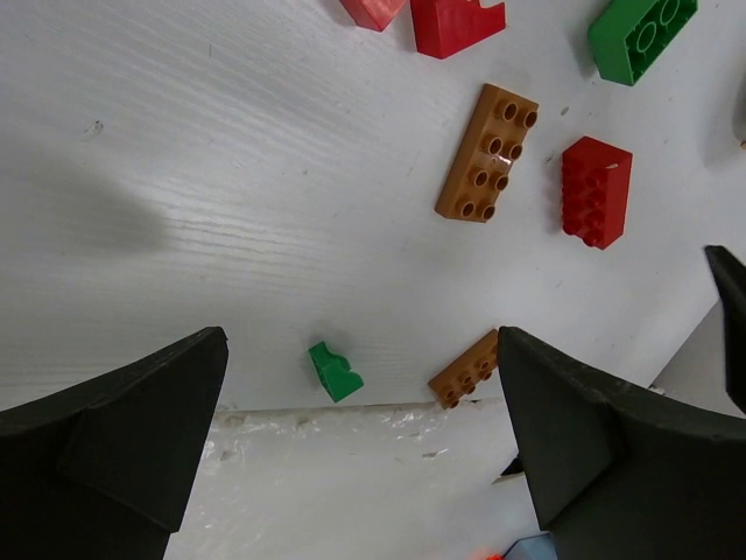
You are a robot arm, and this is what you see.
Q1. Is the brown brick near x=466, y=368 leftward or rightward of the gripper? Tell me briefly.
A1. My answer: right.

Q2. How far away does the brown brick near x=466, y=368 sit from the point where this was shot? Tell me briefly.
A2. Depth: 12.6 inches.

